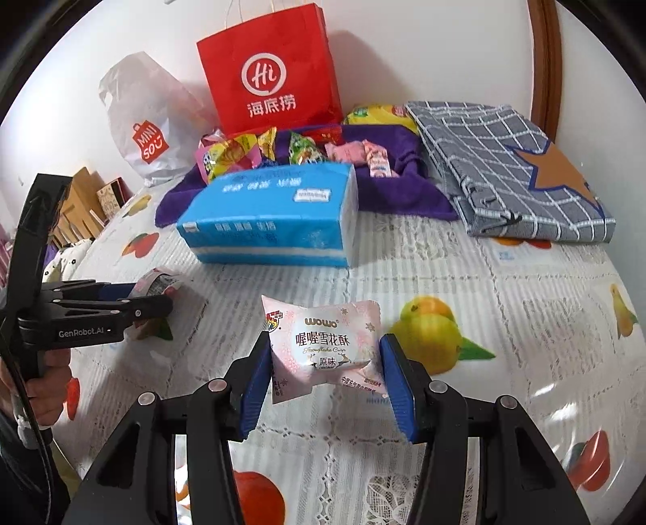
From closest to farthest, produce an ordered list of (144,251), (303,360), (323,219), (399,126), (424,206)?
(303,360), (323,219), (424,206), (144,251), (399,126)

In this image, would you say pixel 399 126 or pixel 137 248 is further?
pixel 399 126

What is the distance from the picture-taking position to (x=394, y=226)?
23.0cm

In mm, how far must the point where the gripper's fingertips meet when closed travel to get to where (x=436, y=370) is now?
70

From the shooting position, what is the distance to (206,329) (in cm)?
18.1

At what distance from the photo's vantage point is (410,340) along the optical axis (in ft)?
0.505

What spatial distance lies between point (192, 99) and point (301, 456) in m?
0.593

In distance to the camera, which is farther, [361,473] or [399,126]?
[399,126]

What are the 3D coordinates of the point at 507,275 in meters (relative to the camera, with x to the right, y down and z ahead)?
(0.154, 0.000, 0.173)

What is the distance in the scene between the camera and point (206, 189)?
0.218m

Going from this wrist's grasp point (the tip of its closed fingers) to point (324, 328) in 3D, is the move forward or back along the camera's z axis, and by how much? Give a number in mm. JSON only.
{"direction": "back", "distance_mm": 24}

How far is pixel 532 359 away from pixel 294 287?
0.193 meters

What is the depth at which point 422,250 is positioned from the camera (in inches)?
8.05

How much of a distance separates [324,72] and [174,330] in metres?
0.411

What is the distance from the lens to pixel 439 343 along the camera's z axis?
14.9 cm

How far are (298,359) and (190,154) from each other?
500 millimetres

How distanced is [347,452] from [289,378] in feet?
0.204

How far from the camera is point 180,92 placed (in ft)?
1.090

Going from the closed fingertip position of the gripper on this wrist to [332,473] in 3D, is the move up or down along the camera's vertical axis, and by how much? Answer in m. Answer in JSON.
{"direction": "down", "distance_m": 0.073}

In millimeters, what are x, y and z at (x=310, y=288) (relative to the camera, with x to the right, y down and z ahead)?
(-14, 11, 196)

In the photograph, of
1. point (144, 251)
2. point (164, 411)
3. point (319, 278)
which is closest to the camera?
point (164, 411)

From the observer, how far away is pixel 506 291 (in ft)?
0.536

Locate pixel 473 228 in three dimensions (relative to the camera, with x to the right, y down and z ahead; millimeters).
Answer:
(134, -43, 200)

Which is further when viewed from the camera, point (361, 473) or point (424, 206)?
point (424, 206)

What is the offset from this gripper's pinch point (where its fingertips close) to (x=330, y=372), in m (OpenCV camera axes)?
(0.000, 0.004, -0.032)

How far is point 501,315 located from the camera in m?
0.152

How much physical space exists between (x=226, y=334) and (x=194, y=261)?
0.365ft
